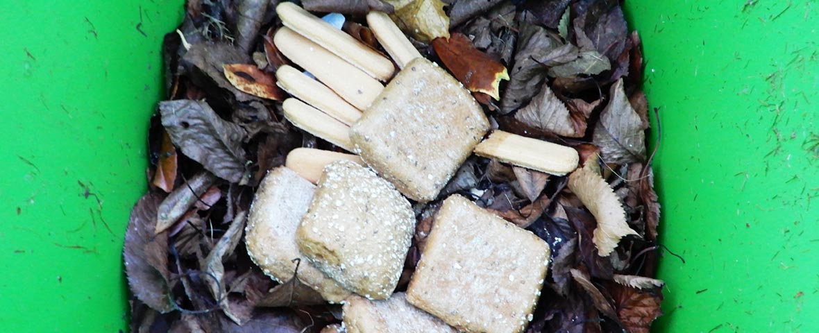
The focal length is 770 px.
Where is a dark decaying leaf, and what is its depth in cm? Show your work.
Pixel: (147, 255)
Edges: (141, 197), (154, 309)
Size in the image = sqrt((154 - 141)^2 + (309 - 197)^2) = 113 px
True size ≈ 8.9 cm
Distance from the camera = focal length * true size / size in the image = 770 * 8.9 / 113 = 60.6 cm
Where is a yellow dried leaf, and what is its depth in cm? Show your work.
Pixel: (601, 209)
Edges: (581, 168), (615, 246)
Size in the image = sqrt((615 - 581)^2 + (246 - 168)^2) = 85 px
True size ≈ 6.8 cm
Distance from the camera = focal length * true size / size in the image = 770 * 6.8 / 85 = 61.6 cm
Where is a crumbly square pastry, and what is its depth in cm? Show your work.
Pixel: (420, 130)
Edges: (389, 179), (451, 76)
Size in the image = sqrt((451 - 389)^2 + (179 - 76)^2) = 120 px
True size ≈ 10.1 cm
Distance from the camera = focal length * true size / size in the image = 770 * 10.1 / 120 = 64.8 cm
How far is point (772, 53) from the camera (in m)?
0.516
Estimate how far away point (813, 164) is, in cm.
48.3
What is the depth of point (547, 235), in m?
0.661
